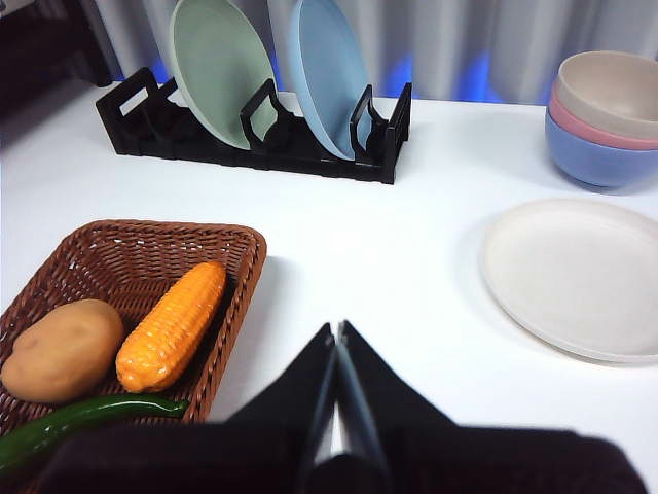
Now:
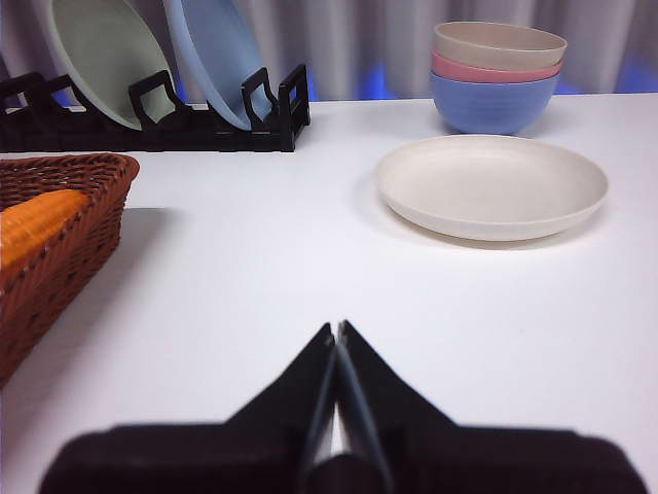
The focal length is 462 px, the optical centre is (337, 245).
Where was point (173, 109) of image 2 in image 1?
[275, 119]
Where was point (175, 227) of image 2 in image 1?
[290, 282]
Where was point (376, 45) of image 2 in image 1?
[487, 46]
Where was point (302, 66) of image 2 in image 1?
[408, 87]
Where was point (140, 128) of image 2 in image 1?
[248, 148]
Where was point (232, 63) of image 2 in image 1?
[338, 79]
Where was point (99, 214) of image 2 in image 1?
[241, 314]
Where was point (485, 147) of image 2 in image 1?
[595, 213]
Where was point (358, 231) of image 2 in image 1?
[459, 313]
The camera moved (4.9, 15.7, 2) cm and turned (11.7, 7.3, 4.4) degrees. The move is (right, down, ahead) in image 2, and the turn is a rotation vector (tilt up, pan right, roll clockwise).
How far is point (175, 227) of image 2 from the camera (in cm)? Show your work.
Same point in image 1: (290, 282)
Lens distortion: small
Without the rotation = (290, 282) rotated by (-11.7, -7.3, -4.4) degrees = (233, 388)
Disparity in y = 388 − 227 = 161 px
Pixels from centre = 388 − 245 = 143 px
Depth = (focal length × move down − pixels from centre × move ahead) ÷ disparity = (462 × 15.7 − 143 × 2) ÷ 161 = (7253.4 − 286) ÷ 161 = 6967.4 ÷ 161 = 43.3 cm
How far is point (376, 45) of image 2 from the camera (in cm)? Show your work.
Same point in image 1: (487, 46)
Lens distortion: small
Without the rotation = (487, 46) rotated by (-11.7, -7.3, -4.4) degrees = (406, 147)
Disparity in y = 147 − 45 = 102 px
Pixels from centre = 147 − 245 = -98 px
Depth = (focal length × move down − pixels from centre × move ahead) ÷ disparity = (462 × 15.7 − (-98) × 2) ÷ 102 = (7253.4 − (-196)) ÷ 102 = 7449.4 ÷ 102 = 73.0 cm
